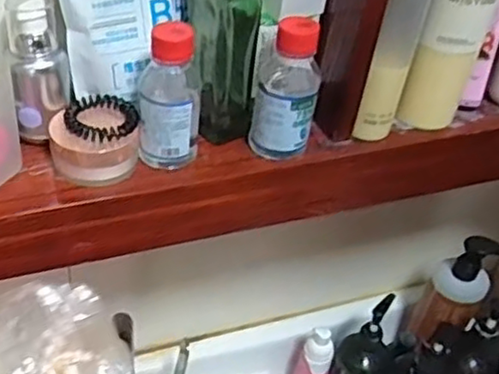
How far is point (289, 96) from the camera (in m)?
0.474
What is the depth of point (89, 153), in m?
0.473
